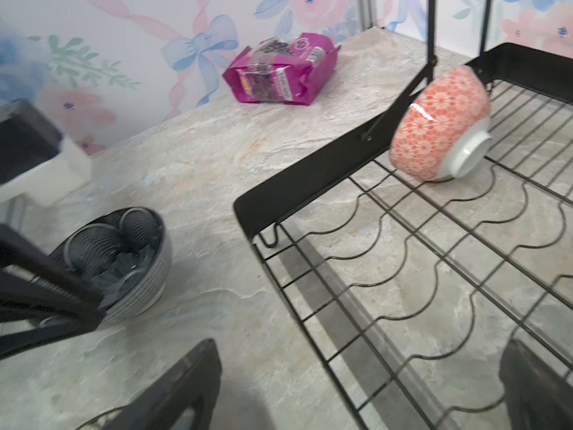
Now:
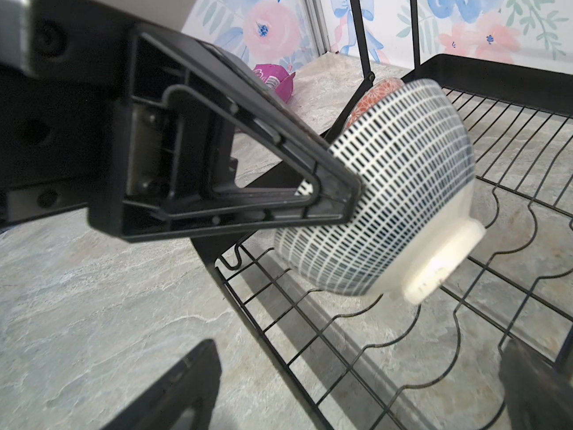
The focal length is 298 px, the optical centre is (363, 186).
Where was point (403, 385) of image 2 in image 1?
[451, 406]
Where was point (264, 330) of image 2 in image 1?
[303, 320]
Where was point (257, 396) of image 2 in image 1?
[290, 385]
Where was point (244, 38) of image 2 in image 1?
[290, 2]
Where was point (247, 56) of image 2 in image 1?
[291, 22]
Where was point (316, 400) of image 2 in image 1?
[357, 403]
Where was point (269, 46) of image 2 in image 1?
[314, 14]
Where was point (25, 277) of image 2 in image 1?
[65, 223]
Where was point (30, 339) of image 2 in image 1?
hidden
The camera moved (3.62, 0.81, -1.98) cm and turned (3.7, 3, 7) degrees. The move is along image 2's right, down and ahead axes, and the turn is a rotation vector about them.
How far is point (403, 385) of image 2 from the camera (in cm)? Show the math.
Same point in image 1: (451, 406)
Lens distortion: small, but non-square pixels can throw off triangulation
Estimated depth ≈ 22.1 cm
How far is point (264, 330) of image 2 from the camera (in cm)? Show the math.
Same point in image 1: (303, 320)
Lens distortion: small, but non-square pixels can throw off triangulation
Estimated depth ≈ 27.2 cm
